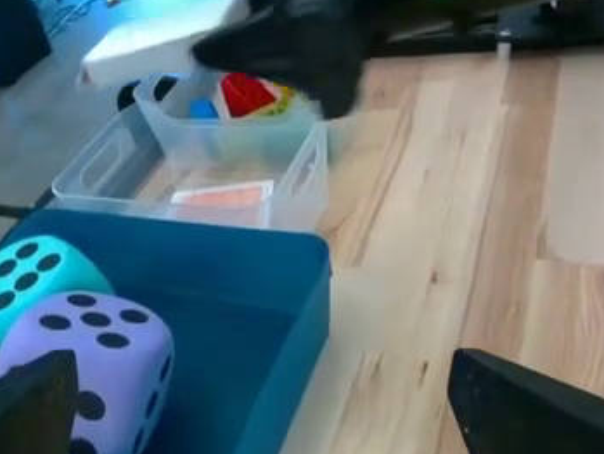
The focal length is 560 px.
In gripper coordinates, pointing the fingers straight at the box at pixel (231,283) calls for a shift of 0.2 in to the left and 3.4 in down.
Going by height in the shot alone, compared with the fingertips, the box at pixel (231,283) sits higher.
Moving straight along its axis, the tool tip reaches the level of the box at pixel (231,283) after 11.2 in.
